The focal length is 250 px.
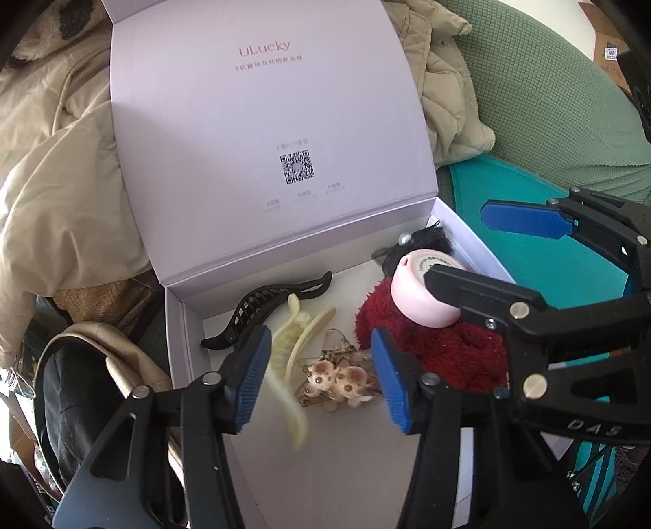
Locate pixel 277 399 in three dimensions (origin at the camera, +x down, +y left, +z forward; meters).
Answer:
(0.095, 0.031, 0.153)

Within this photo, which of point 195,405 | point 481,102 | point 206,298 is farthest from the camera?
point 481,102

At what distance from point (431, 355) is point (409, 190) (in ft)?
0.399

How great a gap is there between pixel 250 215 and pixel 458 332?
0.147 m

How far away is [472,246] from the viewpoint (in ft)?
0.551

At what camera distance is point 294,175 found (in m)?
0.151

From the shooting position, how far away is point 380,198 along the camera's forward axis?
0.571ft

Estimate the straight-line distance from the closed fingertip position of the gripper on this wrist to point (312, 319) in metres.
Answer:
0.057

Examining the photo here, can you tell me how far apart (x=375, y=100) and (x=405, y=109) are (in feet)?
0.088

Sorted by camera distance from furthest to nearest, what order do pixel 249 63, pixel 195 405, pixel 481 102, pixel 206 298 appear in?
pixel 481 102 → pixel 206 298 → pixel 249 63 → pixel 195 405

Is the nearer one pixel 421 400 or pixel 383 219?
pixel 421 400

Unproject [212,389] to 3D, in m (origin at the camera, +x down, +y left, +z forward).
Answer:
(0.042, 0.036, 0.069)

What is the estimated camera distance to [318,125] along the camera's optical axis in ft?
0.477

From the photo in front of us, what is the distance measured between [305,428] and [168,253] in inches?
5.78

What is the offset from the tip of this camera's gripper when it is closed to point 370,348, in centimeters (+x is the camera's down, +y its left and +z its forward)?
(2.1, -3.1, 2.1)

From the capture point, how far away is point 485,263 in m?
0.159

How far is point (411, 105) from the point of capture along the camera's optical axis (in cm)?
15.9

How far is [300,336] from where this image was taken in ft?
0.558

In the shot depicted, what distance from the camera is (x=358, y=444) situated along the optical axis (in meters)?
0.132

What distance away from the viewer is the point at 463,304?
3.27 inches

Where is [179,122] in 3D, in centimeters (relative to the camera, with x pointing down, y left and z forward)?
(-8.7, 8.8, 11.9)

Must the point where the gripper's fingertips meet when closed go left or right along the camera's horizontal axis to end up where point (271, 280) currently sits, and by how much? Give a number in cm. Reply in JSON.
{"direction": "left", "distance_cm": 3.7}

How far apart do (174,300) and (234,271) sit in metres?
0.049

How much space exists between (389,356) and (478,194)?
0.297 metres

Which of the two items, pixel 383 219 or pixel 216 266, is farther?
pixel 383 219

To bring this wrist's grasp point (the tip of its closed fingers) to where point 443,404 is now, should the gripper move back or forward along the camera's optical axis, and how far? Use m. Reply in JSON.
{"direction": "back", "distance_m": 0.071}

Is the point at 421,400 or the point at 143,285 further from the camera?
the point at 143,285
